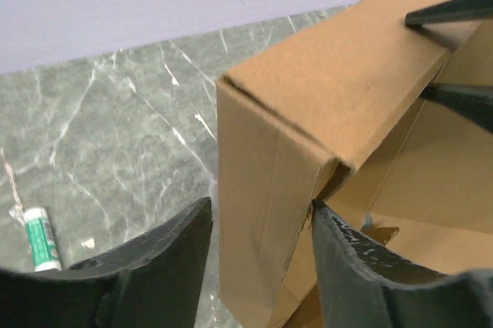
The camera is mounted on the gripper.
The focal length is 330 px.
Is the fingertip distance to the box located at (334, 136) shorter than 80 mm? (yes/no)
yes
